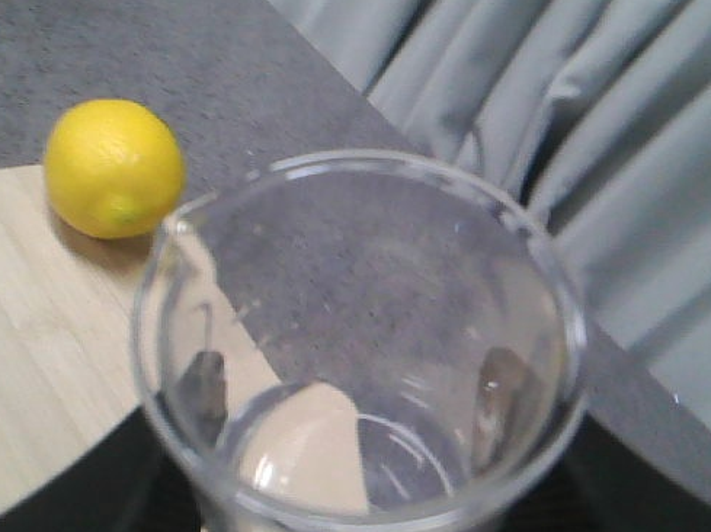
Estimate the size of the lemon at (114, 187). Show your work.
Actual span: about 7.0 cm
Opposite edges: (114, 99), (114, 237)
Apparent span = 237 - 99 = 138 px
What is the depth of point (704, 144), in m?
0.52
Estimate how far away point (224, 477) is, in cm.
7.5
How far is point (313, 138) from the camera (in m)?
0.58
